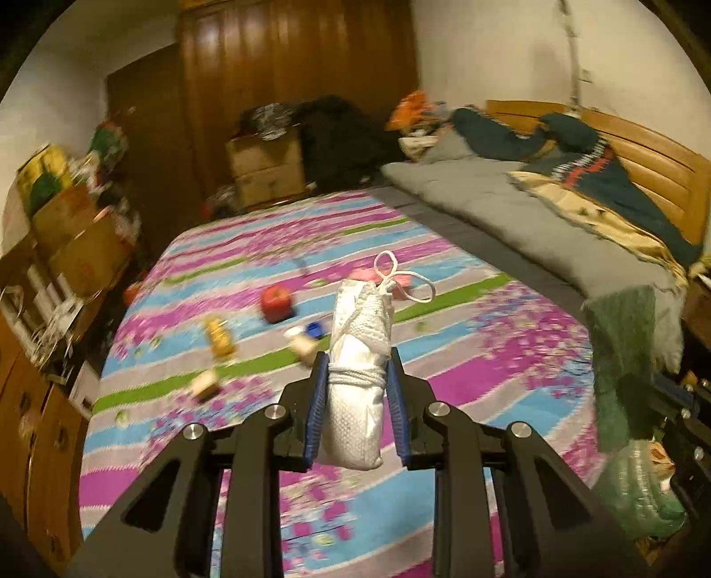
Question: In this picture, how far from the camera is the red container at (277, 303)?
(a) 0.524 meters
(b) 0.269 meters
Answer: a

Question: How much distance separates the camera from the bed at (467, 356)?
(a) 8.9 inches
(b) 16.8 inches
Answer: b

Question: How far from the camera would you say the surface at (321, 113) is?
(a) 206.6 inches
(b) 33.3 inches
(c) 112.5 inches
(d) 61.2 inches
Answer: d

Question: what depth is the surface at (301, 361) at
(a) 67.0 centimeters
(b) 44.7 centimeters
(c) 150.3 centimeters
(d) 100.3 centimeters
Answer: b

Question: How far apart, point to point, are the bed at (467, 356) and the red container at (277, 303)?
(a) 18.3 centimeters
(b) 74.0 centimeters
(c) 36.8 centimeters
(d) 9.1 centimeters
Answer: c

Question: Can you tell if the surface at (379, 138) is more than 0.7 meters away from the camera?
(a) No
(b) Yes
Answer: b

